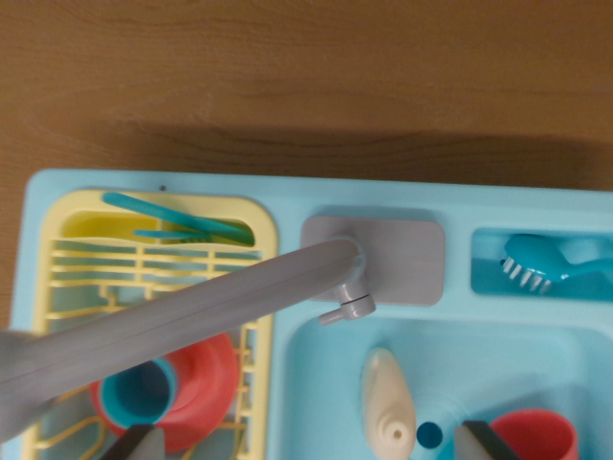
Operator: Is the teal cup at [134, 395] less than 80 centimeters out from the lens? Answer yes or no.
Robot: Yes.
Operator: The brown wooden table at [306, 67] and the surface at [162, 191]: which is further from the camera? Reply in plain English.
Robot: The brown wooden table at [306, 67] is deeper.
Operator: How much farther from the viewer is the surface at [595, 149] than the surface at [158, 319], in centimetres? Reply in plain English.
Robot: It's 27.7 centimeters deeper.
Operator: which of the surface at [277, 367] and the surface at [556, 120] does the camera see from farther away
Reply in plain English.
Robot: The surface at [556, 120] is the farther one.
Operator: how far is it the surface at [277, 367] to the teal cup at [134, 395]
Report lengths in centimetres. Reply in plain English.
Robot: Close to 9.1 centimeters.
Operator: Tell me how far into the scene the red cup at [206, 388] sits, measured from the camera. Report lengths in centimetres. Reply in plain English.
Robot: I'd estimate 39.3 centimeters.
